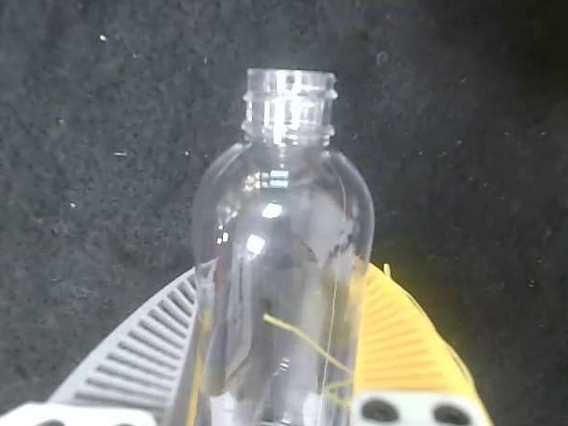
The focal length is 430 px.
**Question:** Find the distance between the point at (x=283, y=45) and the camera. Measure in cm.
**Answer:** 11.5 centimeters.

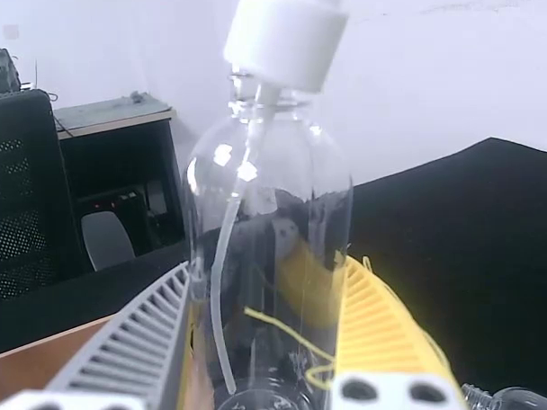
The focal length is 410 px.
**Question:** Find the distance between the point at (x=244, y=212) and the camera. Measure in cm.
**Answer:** 9.2 centimeters.

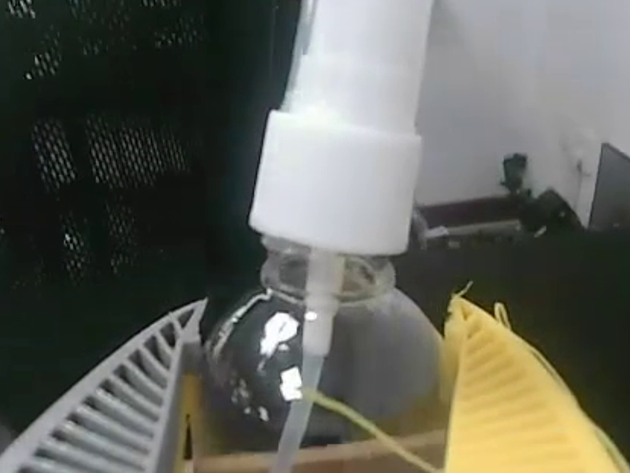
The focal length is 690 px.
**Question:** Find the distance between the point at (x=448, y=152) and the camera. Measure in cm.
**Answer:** 162.5 centimeters.

